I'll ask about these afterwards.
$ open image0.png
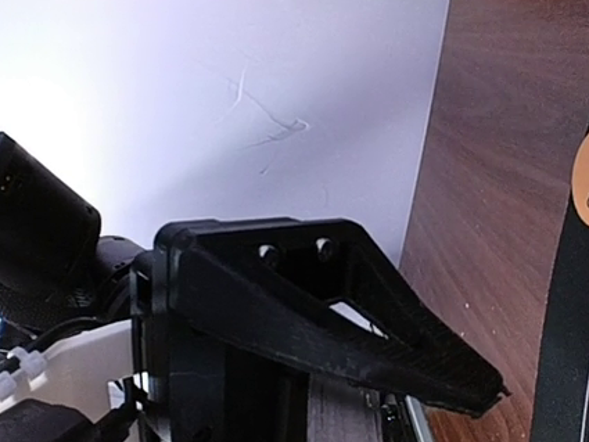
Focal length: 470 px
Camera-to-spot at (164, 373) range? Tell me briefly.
Depth: 121 millimeters.
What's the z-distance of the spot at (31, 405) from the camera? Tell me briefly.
That's 100 millimeters.
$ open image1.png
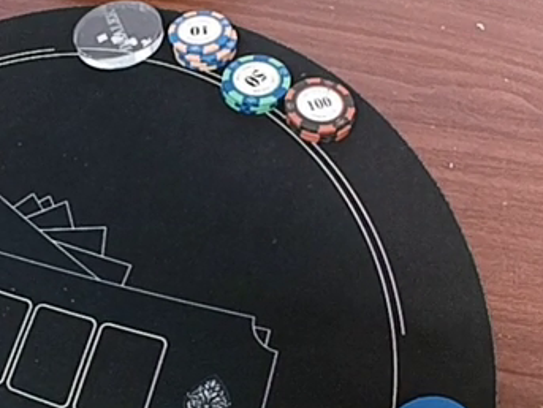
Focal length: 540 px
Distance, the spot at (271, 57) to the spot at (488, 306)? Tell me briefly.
About 196 millimeters.
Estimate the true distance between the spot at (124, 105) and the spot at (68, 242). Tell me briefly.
That's roughly 94 millimeters.
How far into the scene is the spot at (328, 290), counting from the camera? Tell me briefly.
Around 254 millimeters.
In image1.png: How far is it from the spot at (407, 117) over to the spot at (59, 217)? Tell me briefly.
It's about 207 millimeters.
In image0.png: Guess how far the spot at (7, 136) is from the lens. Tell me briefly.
About 157 millimeters from the camera.
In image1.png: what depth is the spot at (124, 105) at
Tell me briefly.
308 millimeters.
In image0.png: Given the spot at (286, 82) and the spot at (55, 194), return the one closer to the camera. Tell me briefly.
The spot at (55, 194) sits closer.
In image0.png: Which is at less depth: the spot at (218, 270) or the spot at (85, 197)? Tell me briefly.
The spot at (218, 270) is nearer the lens.
